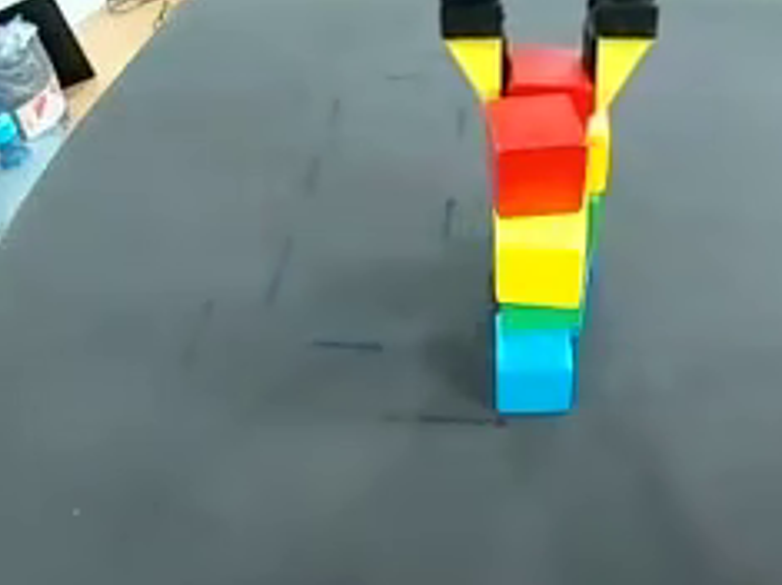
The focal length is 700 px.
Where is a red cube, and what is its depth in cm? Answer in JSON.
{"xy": [534, 131], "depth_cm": 21.5}
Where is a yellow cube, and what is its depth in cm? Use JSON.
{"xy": [540, 254], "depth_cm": 23.0}
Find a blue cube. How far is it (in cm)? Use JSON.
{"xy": [534, 357], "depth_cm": 27.2}
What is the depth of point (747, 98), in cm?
42.4
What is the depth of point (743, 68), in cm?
44.9
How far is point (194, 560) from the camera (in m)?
0.262
